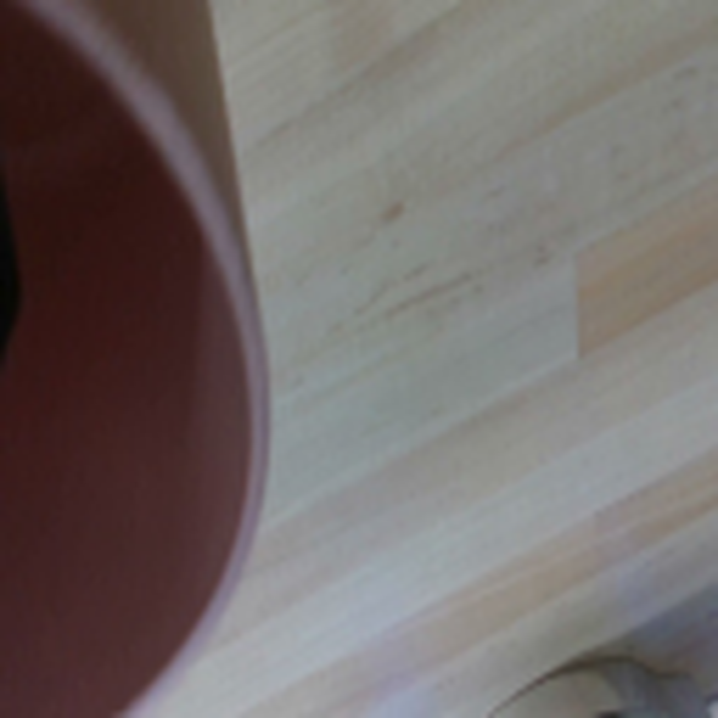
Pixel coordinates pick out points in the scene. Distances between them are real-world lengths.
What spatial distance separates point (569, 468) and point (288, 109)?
0.158m

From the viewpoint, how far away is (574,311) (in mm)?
225

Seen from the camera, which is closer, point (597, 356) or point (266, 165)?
point (266, 165)

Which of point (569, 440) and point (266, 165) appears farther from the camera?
point (569, 440)

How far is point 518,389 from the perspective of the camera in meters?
0.236

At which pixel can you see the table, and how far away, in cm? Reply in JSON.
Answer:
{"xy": [479, 311], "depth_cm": 21.4}

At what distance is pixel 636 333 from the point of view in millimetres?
238

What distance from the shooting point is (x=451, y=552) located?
0.893 feet

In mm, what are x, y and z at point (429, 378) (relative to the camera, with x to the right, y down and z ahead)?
(22, 5, 223)

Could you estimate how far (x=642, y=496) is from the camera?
28.7cm

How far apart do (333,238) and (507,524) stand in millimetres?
130

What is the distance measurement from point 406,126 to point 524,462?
4.69 inches

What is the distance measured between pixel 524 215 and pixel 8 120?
0.133 meters

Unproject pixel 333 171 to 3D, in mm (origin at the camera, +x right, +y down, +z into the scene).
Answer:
(-7, -36, 177)

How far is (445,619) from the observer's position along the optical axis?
295 mm

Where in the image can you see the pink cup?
[126,339]

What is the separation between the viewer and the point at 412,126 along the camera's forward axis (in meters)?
0.177

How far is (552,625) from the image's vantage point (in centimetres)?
32.0
